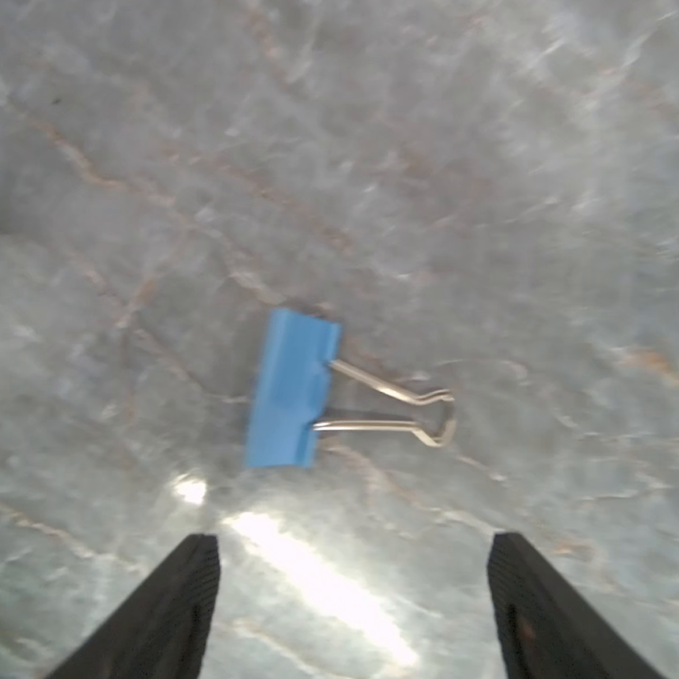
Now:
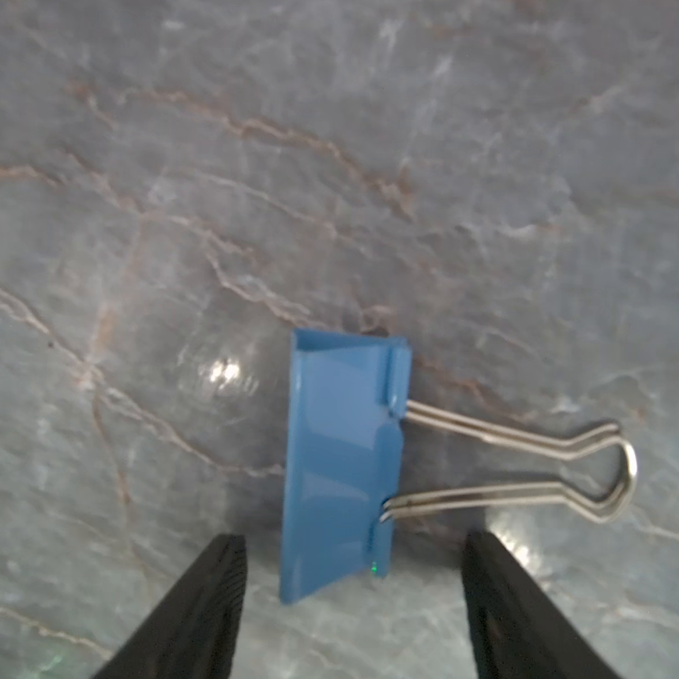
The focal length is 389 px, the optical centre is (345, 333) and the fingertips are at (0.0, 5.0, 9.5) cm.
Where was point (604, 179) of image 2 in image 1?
[443, 258]
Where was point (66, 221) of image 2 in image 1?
[137, 219]
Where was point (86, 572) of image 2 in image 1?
[78, 469]
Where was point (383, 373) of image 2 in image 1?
[322, 343]
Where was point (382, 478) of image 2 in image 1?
[313, 408]
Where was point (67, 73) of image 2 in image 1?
[162, 139]
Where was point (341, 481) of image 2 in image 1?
[288, 408]
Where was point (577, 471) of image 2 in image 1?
[424, 417]
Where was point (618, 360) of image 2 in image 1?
[446, 354]
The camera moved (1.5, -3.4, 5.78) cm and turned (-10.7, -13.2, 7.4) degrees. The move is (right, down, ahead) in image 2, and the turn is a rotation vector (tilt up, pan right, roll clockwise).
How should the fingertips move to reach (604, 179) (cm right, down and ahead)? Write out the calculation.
In image 1: (443, 258)
Lens distortion: small
Corrected for the turn = (443, 258) rotated by (10.7, 13.2, -7.4) degrees = (538, 147)
Shift in x = 538 - 604 = -66 px
Pixels from centre = 538 - 345 = 193 px
Depth = (focal length * move right - pixels from centre * move ahead) / shift = (389 * 1.5 - 193 * 5.78) / (-66) = (583.5 - 1115.54) / (-66) = -532.04 / (-66) = 8.1 cm
Right of the camera ~ 5.4 cm
Down from the camera ~ -3.0 cm
Offset = (right, down, depth) - fingertips = (5.4, -3.0, 8.1) - (0.0, 5.0, 9.5) = (5.4, -8.0, -1.4) cm
Between the fingers? no
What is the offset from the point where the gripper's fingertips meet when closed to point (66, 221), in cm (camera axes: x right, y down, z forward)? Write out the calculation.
In image 1: (137, 219)
Lens distortion: small
Corrected for the turn = (137, 219) rotated by (10.7, 13.2, -7.4) degrees = (215, 172)
Shift in x = 215 - 66 = 149 px
Pixels from centre = 215 - 345 = -130 px
Depth = (focal length * move right - pixels from centre * move ahead) / shift = (389 * 1.5 - (-130) * 5.78) / 149 = (583.5 - (-751.4)) / 149 = 1334.9 / 149 = 9.0 cm
Right of the camera ~ -6.5 cm
Down from the camera ~ -2.4 cm
Offset = (right, down, depth) - fingertips = (-6.5, -2.4, 9.0) - (0.0, 5.0, 9.5) = (-6.5, -7.4, -0.5) cm
Between the fingers? no
